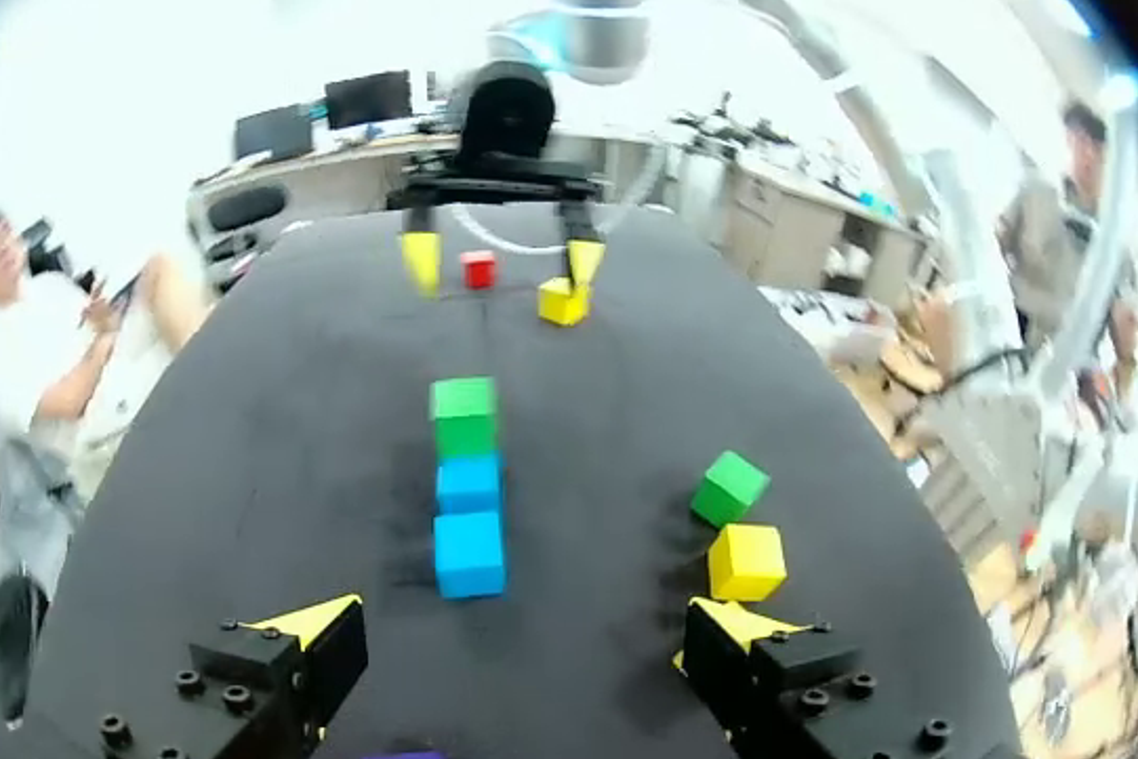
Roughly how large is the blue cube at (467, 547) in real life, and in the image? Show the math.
Physical size ≈ 4.0 cm
Endpoints: (465, 514), (472, 596)
Size in pixels = √((472 − 465)² + (596 − 514)²) = 82 px
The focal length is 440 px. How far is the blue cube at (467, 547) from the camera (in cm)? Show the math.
Depth = focal length × physical size ÷ size in pixels = 440 × 4.0 ÷ 82 = 21.5 cm
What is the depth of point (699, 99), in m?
1.942
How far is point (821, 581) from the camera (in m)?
0.213
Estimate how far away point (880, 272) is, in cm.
164.6
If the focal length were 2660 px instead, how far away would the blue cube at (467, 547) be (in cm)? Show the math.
Depth = focal length × physical size ÷ size in pixels = 2660 × 4.0 ÷ 82 = 129.8 cm
